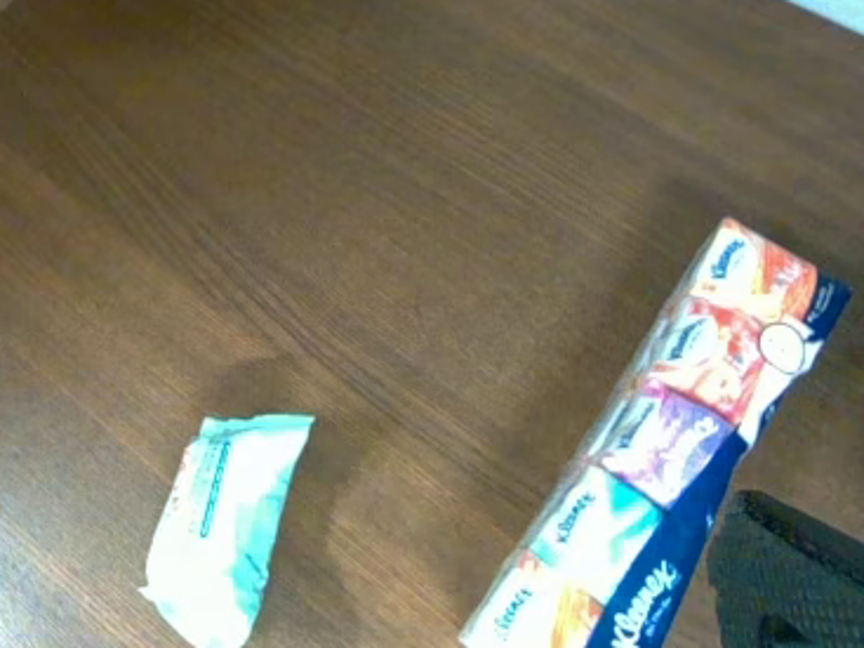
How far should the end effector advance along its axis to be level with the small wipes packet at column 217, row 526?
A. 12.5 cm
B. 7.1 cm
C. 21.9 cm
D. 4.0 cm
C
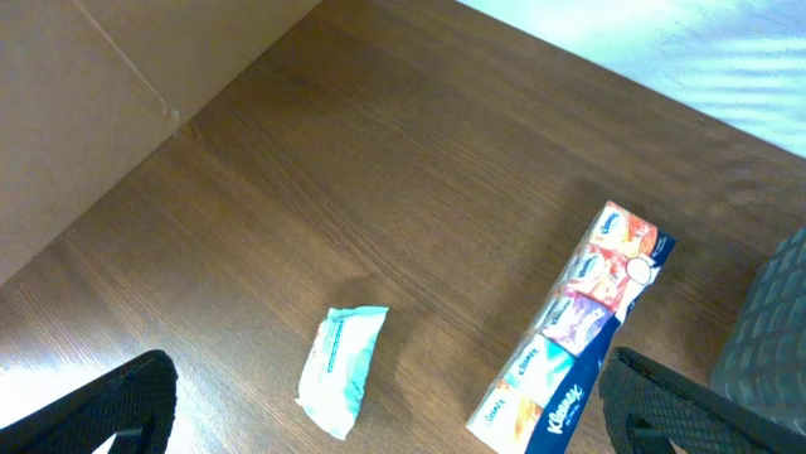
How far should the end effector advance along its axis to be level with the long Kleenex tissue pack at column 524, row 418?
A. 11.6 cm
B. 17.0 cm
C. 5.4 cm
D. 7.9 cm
B
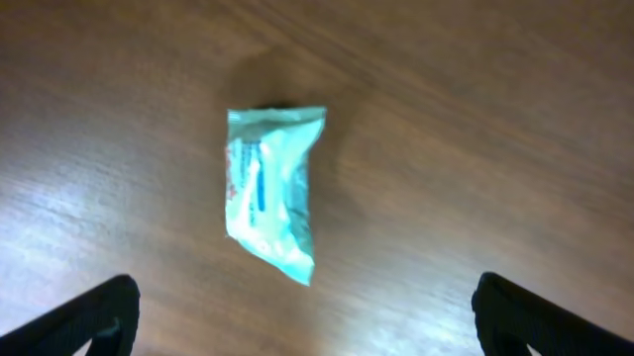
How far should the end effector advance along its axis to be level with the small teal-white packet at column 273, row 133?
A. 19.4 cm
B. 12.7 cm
B
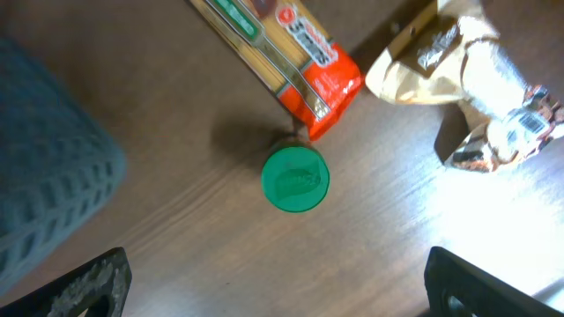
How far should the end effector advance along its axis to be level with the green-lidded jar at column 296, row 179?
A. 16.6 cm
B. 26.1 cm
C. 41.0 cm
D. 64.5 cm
A
